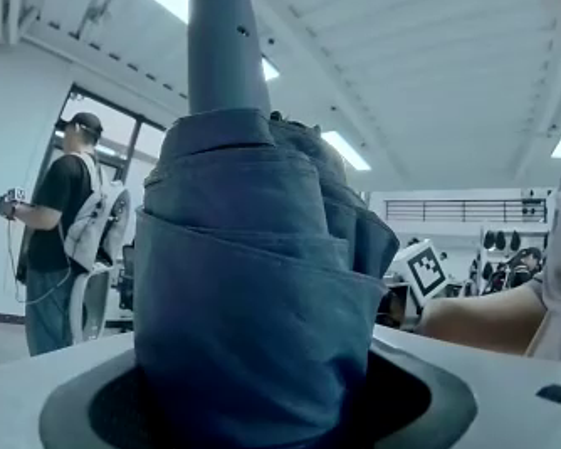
Q: Out of the surface at x=130, y=291 and the surface at x=454, y=76, which is closer in?
A: The surface at x=454, y=76
Q: Give me the difference in range between the surface at x=130, y=128 and the surface at x=94, y=61, the first being farther. No need to be exact.
A: 0.8 metres
Q: farther from camera: the surface at x=284, y=83 or the surface at x=319, y=74?
A: The surface at x=284, y=83
Q: In this picture, how far from the camera is the surface at x=94, y=325? No need to be exact.
A: 1.2 metres
Q: How far is it from the surface at x=454, y=76 over to the surface at x=130, y=128? No need to be exact.
A: 3.7 metres
